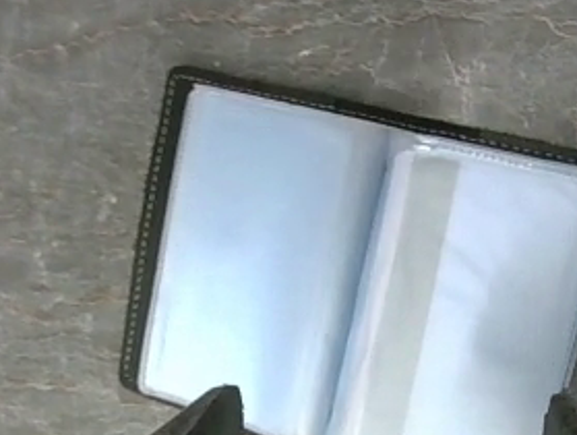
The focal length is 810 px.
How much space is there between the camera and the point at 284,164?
0.776 ft

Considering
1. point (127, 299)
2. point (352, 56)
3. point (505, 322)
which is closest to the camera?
point (505, 322)

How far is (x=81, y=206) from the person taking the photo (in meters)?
0.281

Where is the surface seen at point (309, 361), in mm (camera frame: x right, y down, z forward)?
(6, 41, 232)

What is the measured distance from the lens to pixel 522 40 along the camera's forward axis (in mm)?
215

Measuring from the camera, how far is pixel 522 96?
8.47 inches

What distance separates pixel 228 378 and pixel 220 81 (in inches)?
3.47

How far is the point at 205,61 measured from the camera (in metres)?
0.260

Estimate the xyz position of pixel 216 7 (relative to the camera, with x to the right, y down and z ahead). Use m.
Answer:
(-0.021, -0.063, 0.258)

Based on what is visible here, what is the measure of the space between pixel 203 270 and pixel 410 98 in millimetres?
80

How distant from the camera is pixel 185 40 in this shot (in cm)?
26.3

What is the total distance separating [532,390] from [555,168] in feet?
0.187

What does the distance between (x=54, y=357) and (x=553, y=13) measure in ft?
0.641

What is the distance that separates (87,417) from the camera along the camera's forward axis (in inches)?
11.05

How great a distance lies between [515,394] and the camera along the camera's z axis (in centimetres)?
20.3

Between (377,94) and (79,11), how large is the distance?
10.8 cm

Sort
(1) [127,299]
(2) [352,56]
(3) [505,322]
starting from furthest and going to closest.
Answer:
1. (1) [127,299]
2. (2) [352,56]
3. (3) [505,322]

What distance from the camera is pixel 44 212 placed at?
0.289 metres

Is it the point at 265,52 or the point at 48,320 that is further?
the point at 48,320

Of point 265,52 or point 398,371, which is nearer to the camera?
point 398,371

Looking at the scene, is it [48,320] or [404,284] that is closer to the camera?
[404,284]

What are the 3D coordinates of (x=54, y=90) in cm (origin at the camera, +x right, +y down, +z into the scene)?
(-7.6, -4.1, 28.6)
